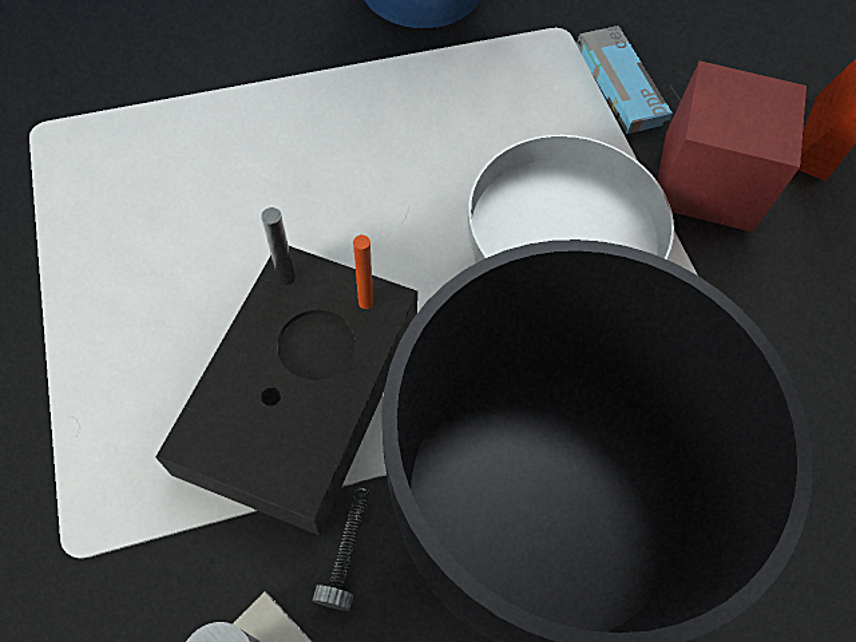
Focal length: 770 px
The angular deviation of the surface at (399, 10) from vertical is 7 deg.
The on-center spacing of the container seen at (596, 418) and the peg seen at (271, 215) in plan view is 13.8 cm.
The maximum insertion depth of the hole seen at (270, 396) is 0.8 cm.
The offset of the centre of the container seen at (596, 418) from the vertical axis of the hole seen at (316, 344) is 10.9 cm.
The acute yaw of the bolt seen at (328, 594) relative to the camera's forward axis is 9 deg.
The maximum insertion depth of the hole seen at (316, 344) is 0.3 cm.
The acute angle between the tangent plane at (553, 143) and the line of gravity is 3 deg.
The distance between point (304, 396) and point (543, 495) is 10.4 cm.
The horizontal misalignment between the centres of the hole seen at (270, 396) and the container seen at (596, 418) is 11.5 cm.
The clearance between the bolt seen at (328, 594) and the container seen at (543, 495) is 1.1 cm.
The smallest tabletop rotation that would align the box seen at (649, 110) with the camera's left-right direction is 72 deg.
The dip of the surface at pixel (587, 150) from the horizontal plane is 87 deg.
